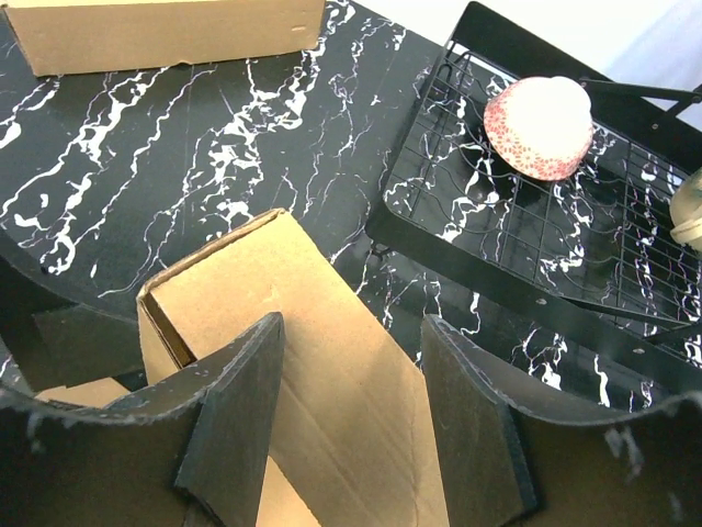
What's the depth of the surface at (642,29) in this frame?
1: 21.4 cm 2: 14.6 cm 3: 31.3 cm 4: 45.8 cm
4
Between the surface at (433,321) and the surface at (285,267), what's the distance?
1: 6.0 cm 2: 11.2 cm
1
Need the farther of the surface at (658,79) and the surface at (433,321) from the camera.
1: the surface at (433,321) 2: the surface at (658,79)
2
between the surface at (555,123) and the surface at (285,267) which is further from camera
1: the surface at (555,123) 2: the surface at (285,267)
1
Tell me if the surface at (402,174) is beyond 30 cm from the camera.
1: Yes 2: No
1
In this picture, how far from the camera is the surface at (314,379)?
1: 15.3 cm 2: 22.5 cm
1
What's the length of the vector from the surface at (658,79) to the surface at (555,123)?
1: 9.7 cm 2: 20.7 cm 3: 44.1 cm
2
